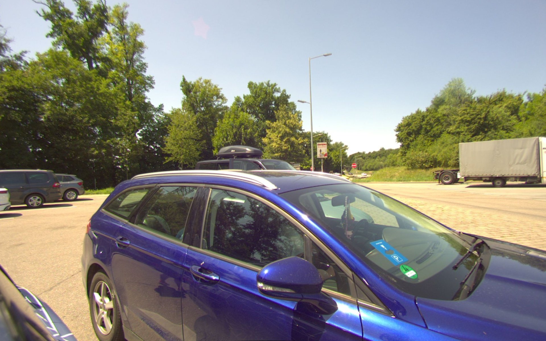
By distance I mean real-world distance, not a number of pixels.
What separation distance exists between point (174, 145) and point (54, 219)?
24.1 m

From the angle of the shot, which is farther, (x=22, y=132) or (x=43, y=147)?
(x=43, y=147)

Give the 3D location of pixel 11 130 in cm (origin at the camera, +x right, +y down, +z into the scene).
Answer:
(-1923, -282, 2120)

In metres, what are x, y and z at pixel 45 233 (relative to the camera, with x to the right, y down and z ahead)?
(-5.64, 1.58, 7.15)

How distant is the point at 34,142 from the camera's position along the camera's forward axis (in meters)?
23.5

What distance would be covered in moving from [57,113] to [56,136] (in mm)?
2289

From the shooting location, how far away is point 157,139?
3672 cm

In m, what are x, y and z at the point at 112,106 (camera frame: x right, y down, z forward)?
(-16.07, -6.34, 29.18)

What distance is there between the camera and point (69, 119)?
81.6ft

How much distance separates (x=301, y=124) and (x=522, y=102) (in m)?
37.0

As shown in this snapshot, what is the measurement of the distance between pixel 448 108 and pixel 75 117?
49.2 m

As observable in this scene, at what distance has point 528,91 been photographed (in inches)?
1525

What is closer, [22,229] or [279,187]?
[279,187]

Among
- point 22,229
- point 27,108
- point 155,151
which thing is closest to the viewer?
point 22,229

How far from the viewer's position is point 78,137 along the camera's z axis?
28.6m

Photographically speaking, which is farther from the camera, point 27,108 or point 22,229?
point 27,108

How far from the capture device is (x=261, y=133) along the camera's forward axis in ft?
226

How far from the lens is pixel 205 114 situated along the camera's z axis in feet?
164

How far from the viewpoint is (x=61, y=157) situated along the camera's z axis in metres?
24.3

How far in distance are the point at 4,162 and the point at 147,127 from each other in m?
19.1

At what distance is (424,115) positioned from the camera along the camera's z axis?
1855 inches

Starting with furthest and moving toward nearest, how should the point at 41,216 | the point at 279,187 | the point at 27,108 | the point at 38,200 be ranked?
the point at 27,108 → the point at 38,200 → the point at 41,216 → the point at 279,187

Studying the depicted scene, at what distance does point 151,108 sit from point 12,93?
22.3 meters
